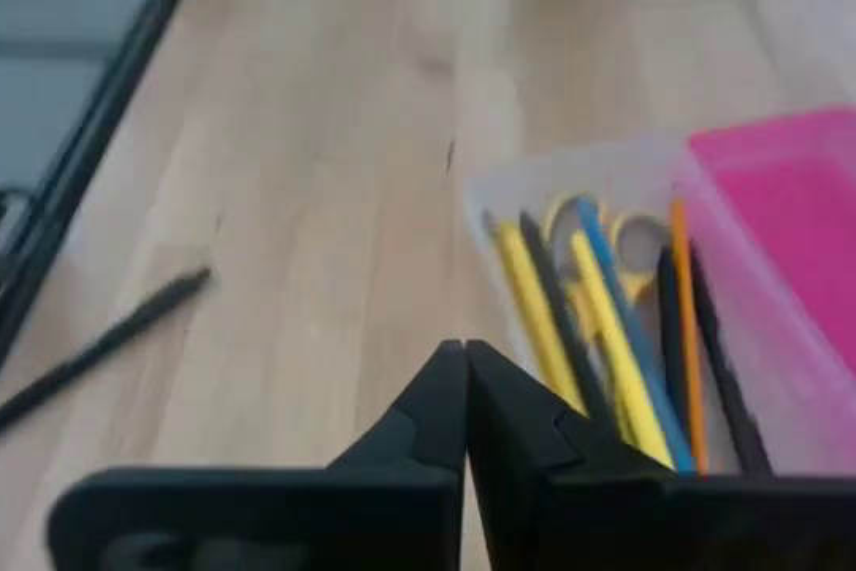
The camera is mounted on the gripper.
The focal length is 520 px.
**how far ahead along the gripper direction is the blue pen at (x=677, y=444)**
Approx. 9.1 cm.

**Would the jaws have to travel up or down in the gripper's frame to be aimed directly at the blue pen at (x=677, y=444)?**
Move down.

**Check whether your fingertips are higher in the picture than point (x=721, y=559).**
Yes.

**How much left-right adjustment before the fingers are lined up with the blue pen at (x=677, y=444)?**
Should be 10.6 cm to the right.

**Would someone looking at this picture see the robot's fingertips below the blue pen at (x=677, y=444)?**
No.

